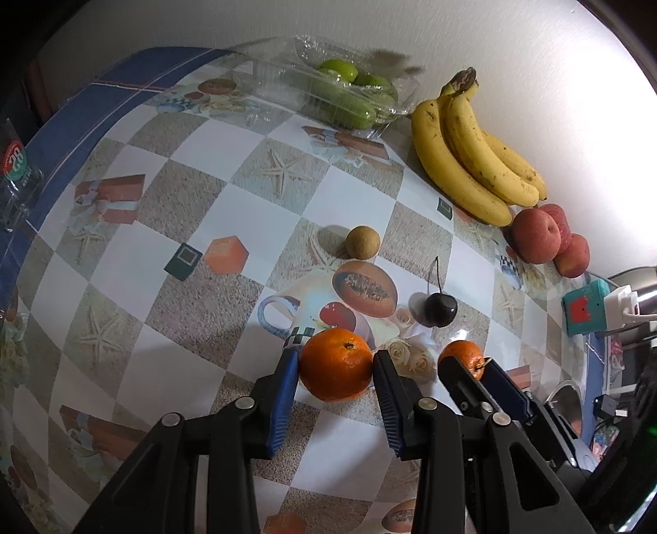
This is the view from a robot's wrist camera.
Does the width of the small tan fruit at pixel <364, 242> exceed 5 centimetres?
No
